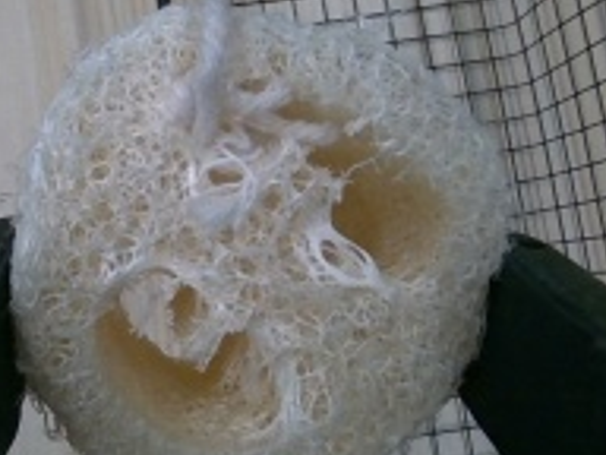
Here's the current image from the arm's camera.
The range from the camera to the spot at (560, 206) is 29.9cm.
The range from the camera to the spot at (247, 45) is 6.7cm.
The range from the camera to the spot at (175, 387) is 7.3cm.
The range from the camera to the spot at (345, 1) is 29.0cm.
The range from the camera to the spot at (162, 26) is 6.6cm.
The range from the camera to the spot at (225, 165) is 6.7cm.
